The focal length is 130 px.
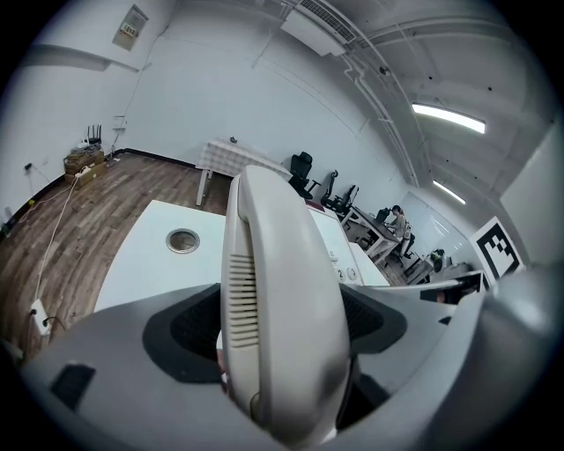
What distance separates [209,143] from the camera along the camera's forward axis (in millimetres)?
1065

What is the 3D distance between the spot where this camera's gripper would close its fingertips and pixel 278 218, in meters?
0.062

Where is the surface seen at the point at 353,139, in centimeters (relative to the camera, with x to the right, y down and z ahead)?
(168.8, -194.8, 260.5)

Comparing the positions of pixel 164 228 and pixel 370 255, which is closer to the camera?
pixel 164 228

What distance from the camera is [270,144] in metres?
2.262

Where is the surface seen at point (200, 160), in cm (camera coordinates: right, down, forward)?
(-79.8, -60.7, 112.1)

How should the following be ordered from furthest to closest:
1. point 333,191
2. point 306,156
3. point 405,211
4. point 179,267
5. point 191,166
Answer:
point 405,211 > point 333,191 > point 306,156 > point 191,166 > point 179,267

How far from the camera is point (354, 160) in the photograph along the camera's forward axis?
2.936 meters

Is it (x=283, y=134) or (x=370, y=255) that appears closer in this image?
(x=283, y=134)

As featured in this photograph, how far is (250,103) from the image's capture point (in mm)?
1743

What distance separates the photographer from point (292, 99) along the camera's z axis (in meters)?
1.865

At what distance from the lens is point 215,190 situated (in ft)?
6.076

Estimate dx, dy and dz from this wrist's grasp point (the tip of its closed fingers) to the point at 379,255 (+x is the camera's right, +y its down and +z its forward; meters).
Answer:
(2.398, 0.775, 2.698)

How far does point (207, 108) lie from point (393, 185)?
18.988ft

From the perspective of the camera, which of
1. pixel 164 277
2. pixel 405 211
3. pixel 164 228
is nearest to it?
pixel 164 277

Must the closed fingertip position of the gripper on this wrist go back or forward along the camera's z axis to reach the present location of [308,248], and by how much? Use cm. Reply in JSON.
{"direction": "back", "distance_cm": 2.6}

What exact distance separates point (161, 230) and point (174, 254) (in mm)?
67

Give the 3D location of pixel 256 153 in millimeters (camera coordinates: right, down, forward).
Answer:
(-351, -937, 1677)

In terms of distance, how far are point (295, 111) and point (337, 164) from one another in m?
1.531

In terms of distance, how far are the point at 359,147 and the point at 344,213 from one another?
1760 millimetres

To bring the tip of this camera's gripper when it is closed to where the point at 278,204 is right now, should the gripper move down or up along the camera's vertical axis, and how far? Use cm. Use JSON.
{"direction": "up", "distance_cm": 6.6}

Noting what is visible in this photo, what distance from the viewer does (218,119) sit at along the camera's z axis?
5.713ft

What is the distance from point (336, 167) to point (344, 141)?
63.9 cm

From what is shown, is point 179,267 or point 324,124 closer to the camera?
point 179,267

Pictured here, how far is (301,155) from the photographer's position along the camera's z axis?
2.426 metres

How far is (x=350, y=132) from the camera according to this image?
2.481 metres

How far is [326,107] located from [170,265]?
3188 millimetres
